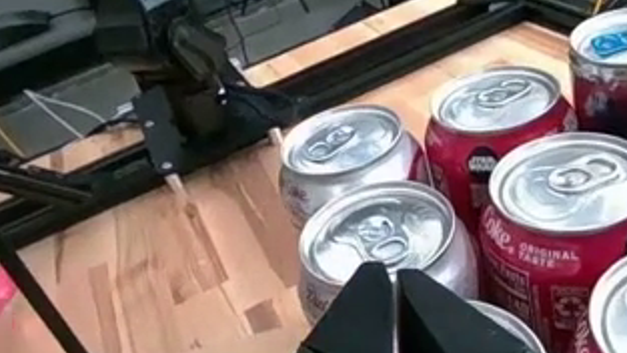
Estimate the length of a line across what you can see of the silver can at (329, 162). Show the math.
Real span ≈ 5.8 cm
Edges: (279, 181), (409, 134)
Span in the image = √((409 − 279)² + (181 − 134)²) = 138 px
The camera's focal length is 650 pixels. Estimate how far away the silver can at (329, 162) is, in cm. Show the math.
Depth = focal length × real span ÷ span in the image = 650 × 5.8 ÷ 138 = 27.3 cm
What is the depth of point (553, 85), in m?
0.27
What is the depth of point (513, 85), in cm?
27.7
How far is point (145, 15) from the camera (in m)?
0.55
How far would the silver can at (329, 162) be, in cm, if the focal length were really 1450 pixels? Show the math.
Depth = focal length × real span ÷ span in the image = 1450 × 5.8 ÷ 138 = 60.9 cm
